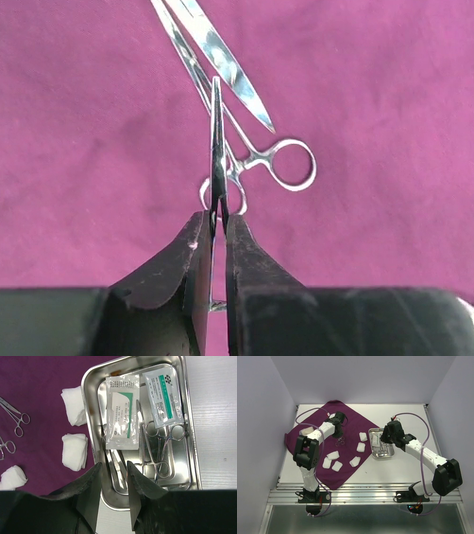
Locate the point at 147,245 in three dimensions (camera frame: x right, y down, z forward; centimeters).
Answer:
(-5.1, 3.8, 20.9)

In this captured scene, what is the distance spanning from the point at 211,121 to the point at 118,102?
0.152ft

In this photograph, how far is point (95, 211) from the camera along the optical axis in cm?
20.0

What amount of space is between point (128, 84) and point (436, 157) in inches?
6.38

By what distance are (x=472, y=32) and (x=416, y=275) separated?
135mm

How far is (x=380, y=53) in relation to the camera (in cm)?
17.5

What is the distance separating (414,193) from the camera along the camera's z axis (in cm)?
20.1

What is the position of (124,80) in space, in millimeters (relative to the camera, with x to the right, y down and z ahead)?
(-54, -47, 177)

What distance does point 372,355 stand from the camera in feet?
0.099

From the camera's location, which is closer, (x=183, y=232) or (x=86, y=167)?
(x=183, y=232)

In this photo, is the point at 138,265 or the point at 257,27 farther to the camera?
the point at 138,265

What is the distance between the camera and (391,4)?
0.551 ft

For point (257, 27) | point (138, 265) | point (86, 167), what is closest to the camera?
point (257, 27)

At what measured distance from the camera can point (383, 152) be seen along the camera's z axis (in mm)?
192

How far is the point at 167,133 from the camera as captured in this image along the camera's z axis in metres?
0.187

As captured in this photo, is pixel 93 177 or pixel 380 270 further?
pixel 380 270

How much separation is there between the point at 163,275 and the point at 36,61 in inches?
5.52

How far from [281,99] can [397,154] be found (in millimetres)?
68

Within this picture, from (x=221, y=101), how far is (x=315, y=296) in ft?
0.504

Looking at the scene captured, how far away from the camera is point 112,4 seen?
0.541 feet

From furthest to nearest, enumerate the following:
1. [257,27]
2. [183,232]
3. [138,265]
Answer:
[138,265] → [257,27] → [183,232]

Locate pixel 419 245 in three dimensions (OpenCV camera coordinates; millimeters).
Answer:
(106, 39, 213)

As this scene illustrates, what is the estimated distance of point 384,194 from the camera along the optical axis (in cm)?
20.1
